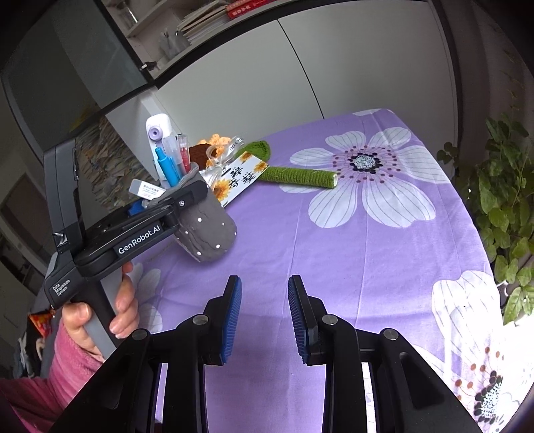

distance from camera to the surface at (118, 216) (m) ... 0.17
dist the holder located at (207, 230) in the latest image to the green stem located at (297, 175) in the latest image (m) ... 0.15
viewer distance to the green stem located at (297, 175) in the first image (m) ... 0.27
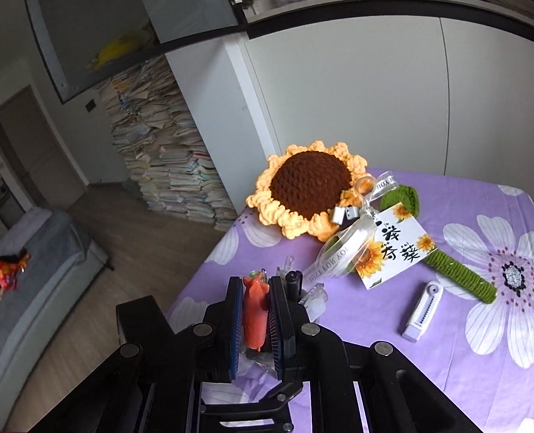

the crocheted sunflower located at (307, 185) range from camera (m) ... 0.34
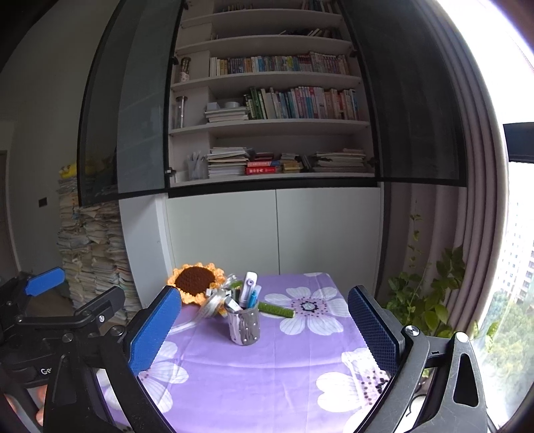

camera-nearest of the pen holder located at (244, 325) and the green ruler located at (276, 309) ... pen holder
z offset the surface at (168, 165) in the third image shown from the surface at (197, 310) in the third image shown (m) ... 0.33
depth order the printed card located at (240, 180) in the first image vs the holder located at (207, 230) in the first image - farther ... printed card
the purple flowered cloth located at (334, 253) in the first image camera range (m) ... 0.19
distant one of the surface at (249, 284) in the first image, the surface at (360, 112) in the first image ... surface at (360, 112) in the first image
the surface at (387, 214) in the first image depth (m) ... 0.19
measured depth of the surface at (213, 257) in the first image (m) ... 0.22
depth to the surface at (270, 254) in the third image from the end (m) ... 0.23
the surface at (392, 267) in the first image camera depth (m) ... 0.15
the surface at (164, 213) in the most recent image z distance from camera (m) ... 0.88
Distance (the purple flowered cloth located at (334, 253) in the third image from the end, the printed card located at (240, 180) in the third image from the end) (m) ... 0.20
